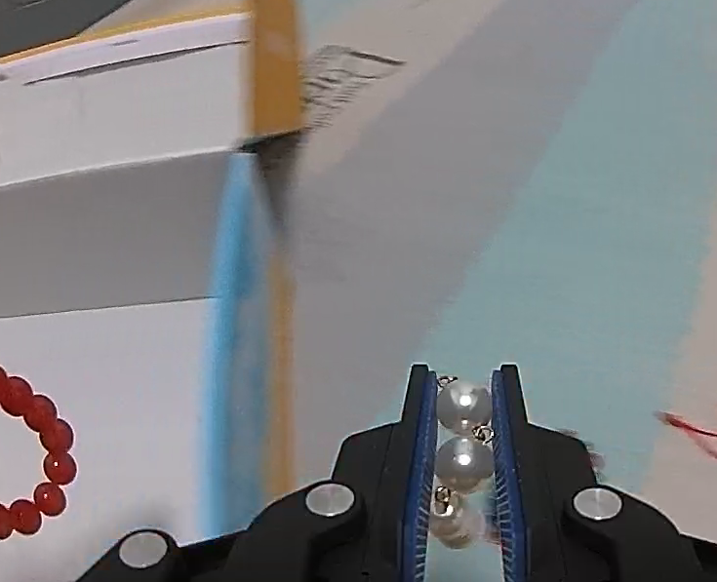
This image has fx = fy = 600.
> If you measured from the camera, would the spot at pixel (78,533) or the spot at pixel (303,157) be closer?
Going with the spot at pixel (78,533).
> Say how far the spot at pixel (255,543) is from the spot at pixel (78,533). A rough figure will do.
About 31 cm, straight-line.
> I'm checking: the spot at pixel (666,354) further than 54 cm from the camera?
nope
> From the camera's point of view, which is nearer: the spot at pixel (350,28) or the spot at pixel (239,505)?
I'd say the spot at pixel (239,505).
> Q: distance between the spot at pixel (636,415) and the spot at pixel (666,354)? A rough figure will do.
Estimated: 5 cm.
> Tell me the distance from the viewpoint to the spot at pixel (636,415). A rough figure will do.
31 cm or so.
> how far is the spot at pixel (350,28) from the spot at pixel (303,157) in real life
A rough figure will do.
Straight line: 24 cm.
